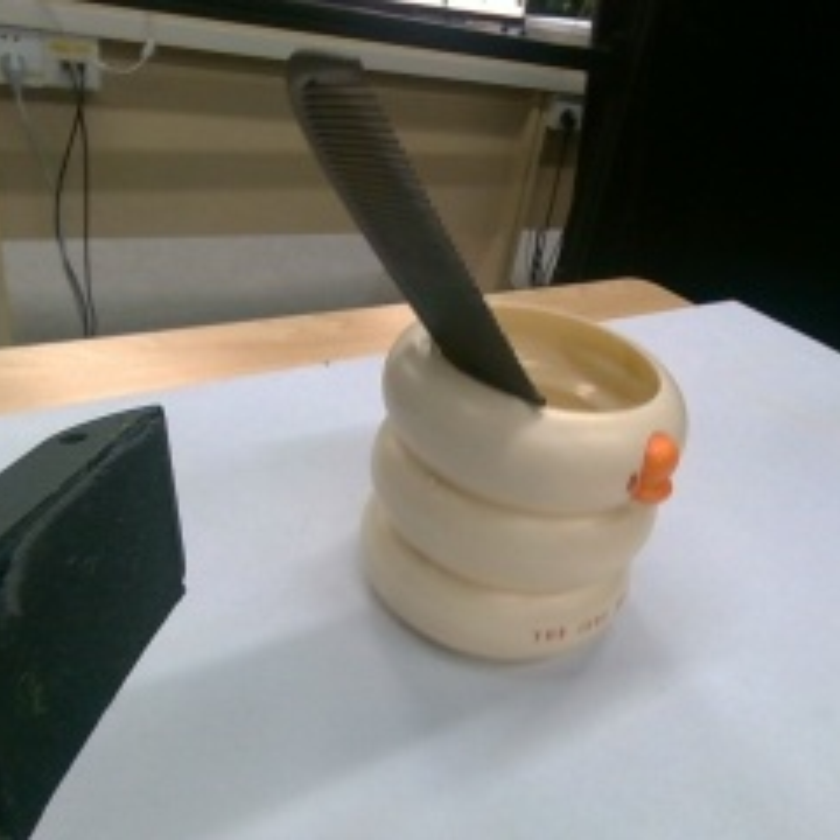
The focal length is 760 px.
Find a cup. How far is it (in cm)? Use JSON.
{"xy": [519, 488], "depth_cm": 22.3}
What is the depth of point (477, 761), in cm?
23.4
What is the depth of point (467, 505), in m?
0.235
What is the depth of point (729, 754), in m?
0.253
